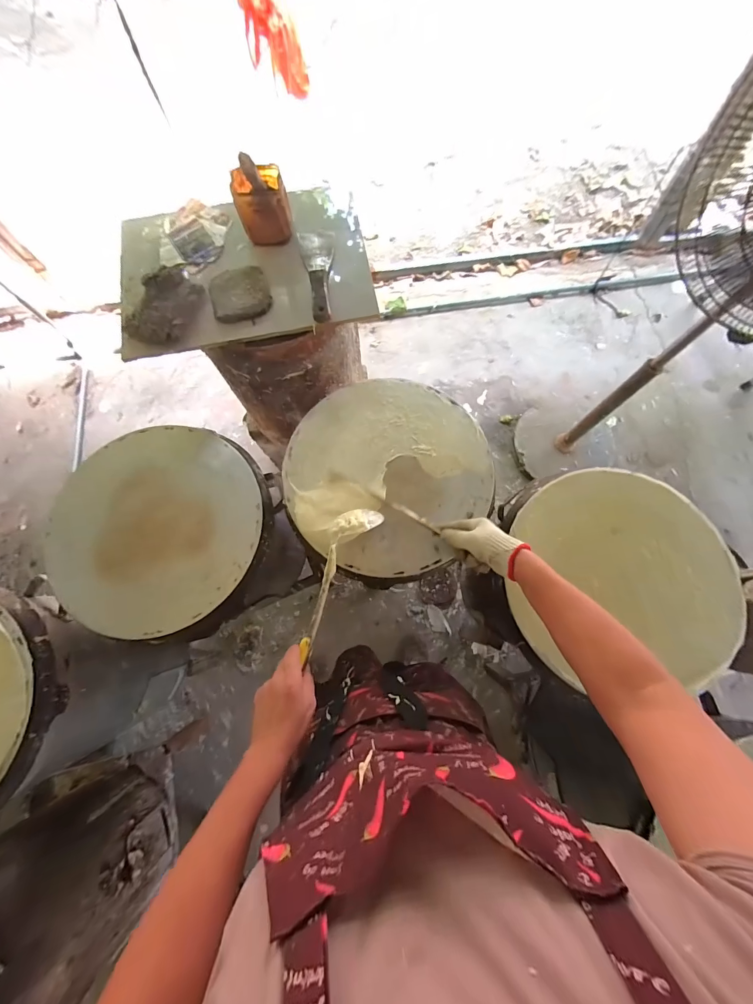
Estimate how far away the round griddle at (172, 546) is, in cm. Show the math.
Edge pixels: (48, 515), (273, 515)
Real size across the line of sight ~ 41.8 cm
Size in pixels = 273 - 48 = 225 px
Focal length ~ 350 px
Depth = focal length * real size / size in pixels = 350 * 41.8 / 225 = 65.0 cm
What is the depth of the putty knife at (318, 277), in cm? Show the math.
Edge pixels: (312, 233), (329, 321)
Real size across the line of sight ~ 17.2 cm
Size in pixels = sqrt((329 - 312)**2 + (321 - 233)**2) = 90 px
Depth = focal length * real size / size in pixels = 350 * 17.2 / 90 = 66.9 cm
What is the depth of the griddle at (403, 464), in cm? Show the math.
Edge pixels: (282, 483), (495, 483)
Real size across the line of sight ~ 39.8 cm
Size in pixels = 495 - 282 = 213 px
Depth = focal length * real size / size in pixels = 350 * 39.8 / 213 = 65.4 cm
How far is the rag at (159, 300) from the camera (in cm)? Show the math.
Edge pixels: (183, 265), (144, 344)
Real size across the line of sight ~ 16.5 cm
Size in pixels = sqrt((183 - 144)**2 + (344 - 265)**2) = 88 px
Depth = focal length * real size / size in pixels = 350 * 16.5 / 88 = 65.6 cm
